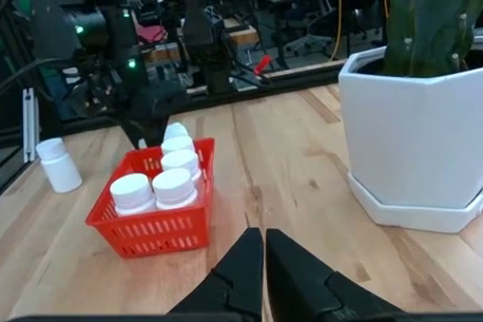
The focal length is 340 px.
If the camera turned toward the tall green cactus and badly overshot, from which edge of the view would the tall green cactus leave, right or left?
A: left
B: right

A

If you sort the bottle at (57, 164) and the tall green cactus by x ascending, which is at index 0, the bottle at (57, 164) or the tall green cactus?
A: the bottle
B: the tall green cactus

A

Which direction should the bottle at (57, 164) be pushed, away from the camera or toward the camera, so it ends up the same distance from the lens as the tall green cactus?
A: away from the camera
B: toward the camera

B

Adding atmospheric haze in post, where far objects fade toward gray, which of the tall green cactus or the bottle at (57, 164) would fade more toward gray?
A: the tall green cactus
B: the bottle

B

